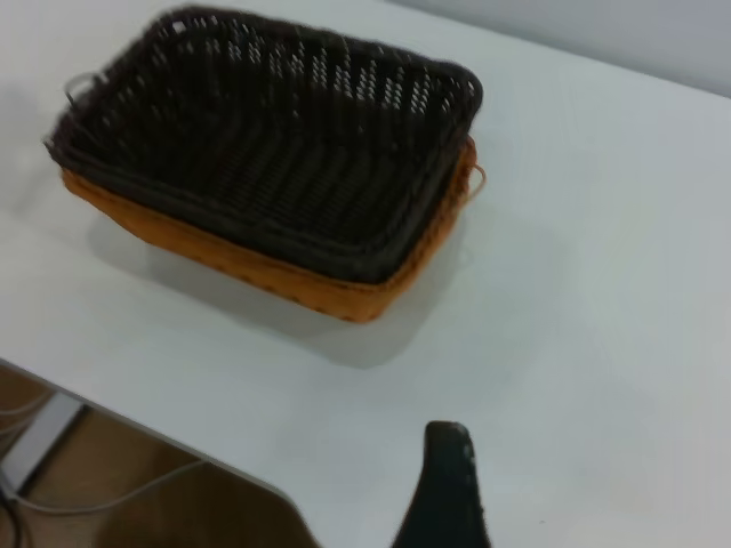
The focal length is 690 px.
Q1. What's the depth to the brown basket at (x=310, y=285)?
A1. 20.4 inches

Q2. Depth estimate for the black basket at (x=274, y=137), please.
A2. 25.9 inches

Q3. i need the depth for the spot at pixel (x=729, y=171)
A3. 25.4 inches

